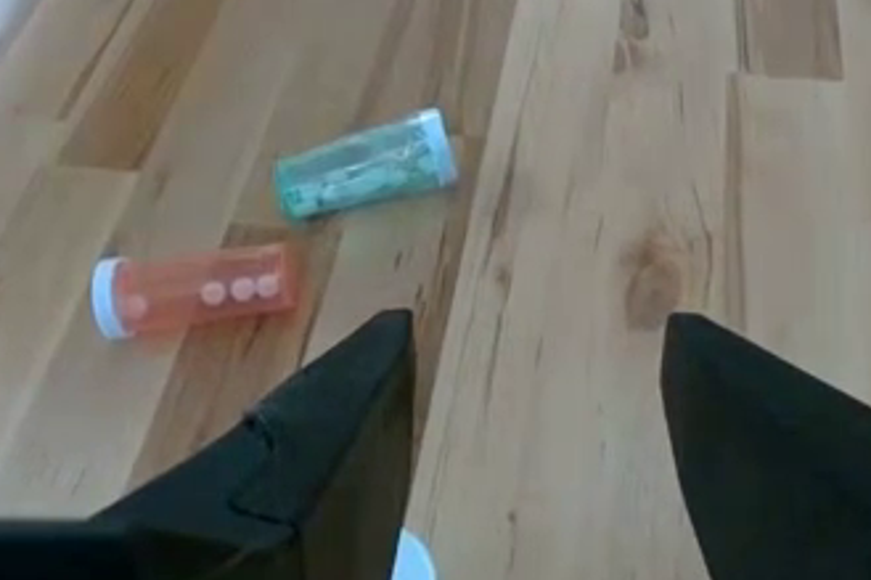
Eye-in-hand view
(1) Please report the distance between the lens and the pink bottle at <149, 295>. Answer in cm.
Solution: 28.0
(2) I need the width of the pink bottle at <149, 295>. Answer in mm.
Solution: 22
